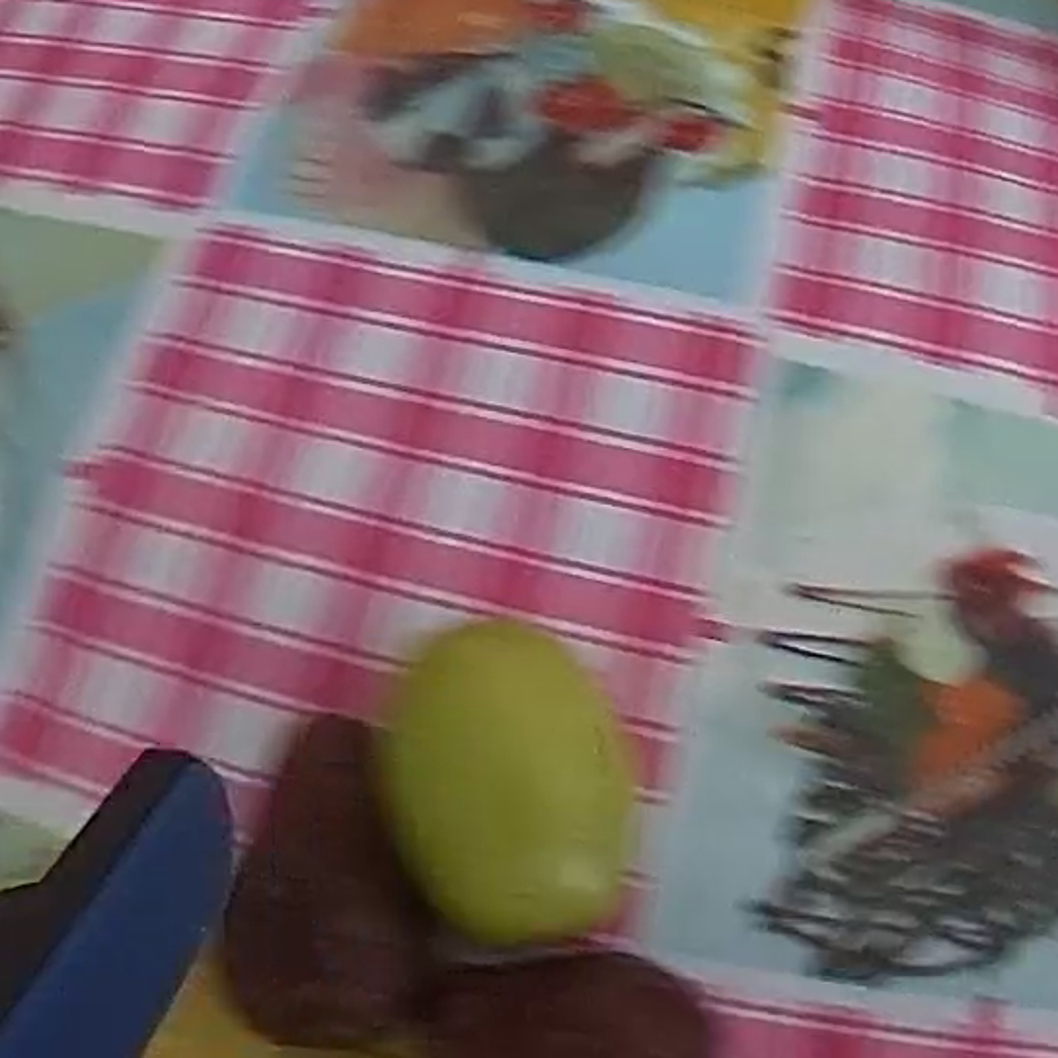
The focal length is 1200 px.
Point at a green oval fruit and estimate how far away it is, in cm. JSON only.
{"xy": [505, 784], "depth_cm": 16.1}
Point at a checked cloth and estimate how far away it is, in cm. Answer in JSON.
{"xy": [482, 254], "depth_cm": 23.7}
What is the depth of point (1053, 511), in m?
0.223
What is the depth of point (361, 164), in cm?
24.4
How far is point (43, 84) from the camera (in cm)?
24.9
